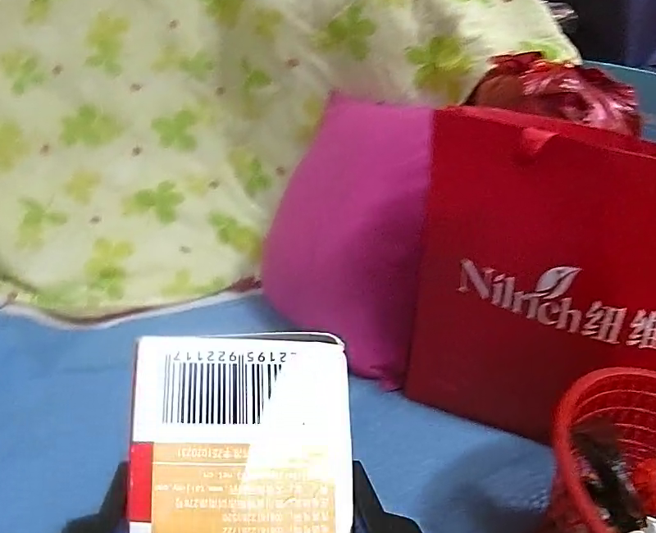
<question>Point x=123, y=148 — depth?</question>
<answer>About 98.0 cm.</answer>
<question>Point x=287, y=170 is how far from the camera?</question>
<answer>Estimated at 97.3 cm.</answer>
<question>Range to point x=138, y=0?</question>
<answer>Depth: 92.9 cm.</answer>
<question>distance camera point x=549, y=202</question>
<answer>Around 39.2 cm.</answer>
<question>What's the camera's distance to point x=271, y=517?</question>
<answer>8.6 cm.</answer>
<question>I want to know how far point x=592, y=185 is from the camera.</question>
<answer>Estimated at 36.4 cm.</answer>
